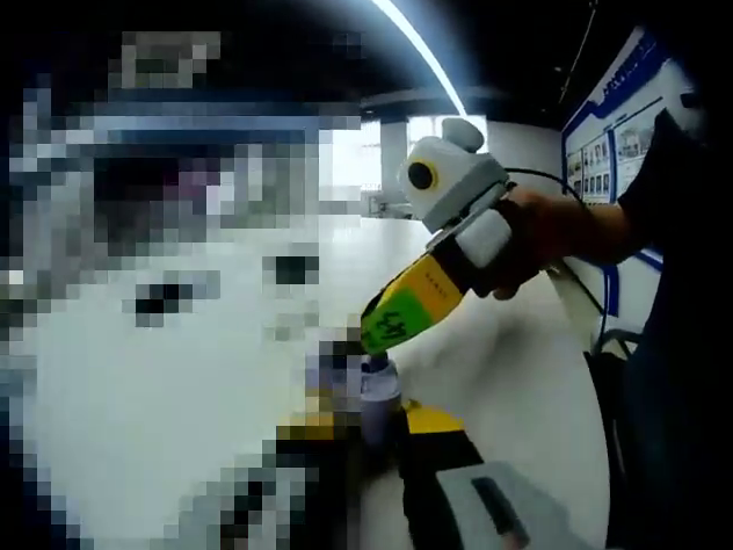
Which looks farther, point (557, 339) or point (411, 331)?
point (557, 339)

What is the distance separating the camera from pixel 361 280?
31.4 cm

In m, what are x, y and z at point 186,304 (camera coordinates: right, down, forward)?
(-0.230, 0.034, 0.249)

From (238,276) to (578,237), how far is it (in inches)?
16.95

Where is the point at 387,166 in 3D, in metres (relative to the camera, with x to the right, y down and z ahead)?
(0.388, -2.030, 4.262)

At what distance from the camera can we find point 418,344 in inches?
7.11

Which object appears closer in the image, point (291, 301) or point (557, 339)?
point (557, 339)

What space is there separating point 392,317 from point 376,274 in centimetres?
23.1

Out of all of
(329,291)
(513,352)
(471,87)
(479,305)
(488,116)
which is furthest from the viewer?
(488,116)

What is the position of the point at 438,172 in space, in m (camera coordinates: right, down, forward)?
(0.051, -0.073, 0.158)

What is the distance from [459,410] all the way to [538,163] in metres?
4.588

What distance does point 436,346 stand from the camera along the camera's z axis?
0.579 ft

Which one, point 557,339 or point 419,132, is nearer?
point 557,339

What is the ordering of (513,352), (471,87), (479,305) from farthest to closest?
(471,87)
(479,305)
(513,352)

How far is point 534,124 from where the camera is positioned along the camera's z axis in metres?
2.863

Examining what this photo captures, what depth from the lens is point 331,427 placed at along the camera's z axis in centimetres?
7.4

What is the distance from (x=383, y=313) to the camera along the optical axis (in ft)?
0.346

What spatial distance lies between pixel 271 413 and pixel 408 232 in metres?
0.596

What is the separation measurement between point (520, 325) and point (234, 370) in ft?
0.807

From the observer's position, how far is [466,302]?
0.807 ft

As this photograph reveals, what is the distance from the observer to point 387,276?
321 millimetres

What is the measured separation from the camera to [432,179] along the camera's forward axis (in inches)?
6.44

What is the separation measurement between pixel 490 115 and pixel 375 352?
472.8 centimetres
